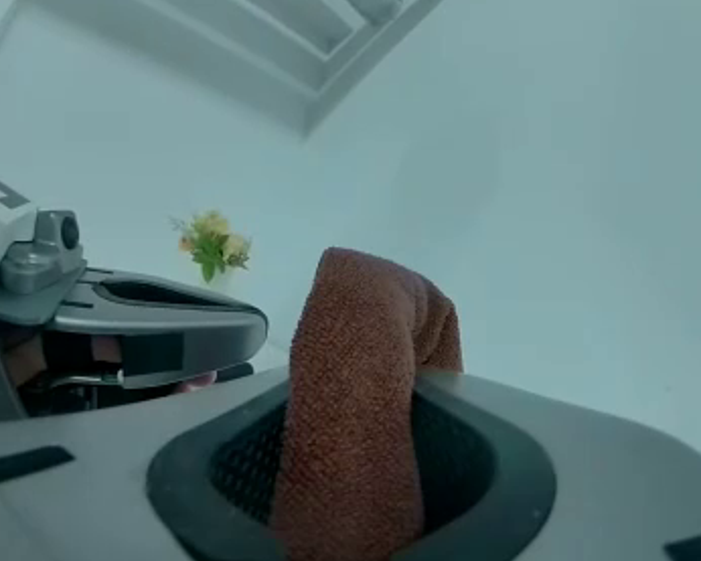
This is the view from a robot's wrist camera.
the spot at pixel (75, 84) distance from lens (cm) = 47.9
the brown cloth near (361, 327) depth estimate (cm) = 9.1
distance the spot at pixel (67, 270) to the brown cloth near (361, 327) (cm) = 15.0
distant one of the spot at pixel (108, 175), the spot at pixel (310, 77) = spot at pixel (310, 77)
the spot at pixel (602, 229) distance from the spot at pixel (310, 77) (cm) = 100.0
distance from camera to the spot at pixel (67, 270) (cm) = 12.4
depth of the spot at pixel (539, 343) (cm) = 49.6
the spot at pixel (602, 229) observed depth (cm) = 41.5
